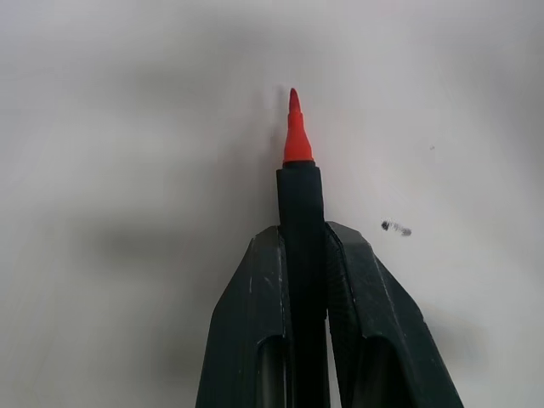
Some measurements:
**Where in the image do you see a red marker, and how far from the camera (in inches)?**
(298,220), 3.6 in

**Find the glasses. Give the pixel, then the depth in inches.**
I'd need a view that shows the glasses, and this one doesn't.

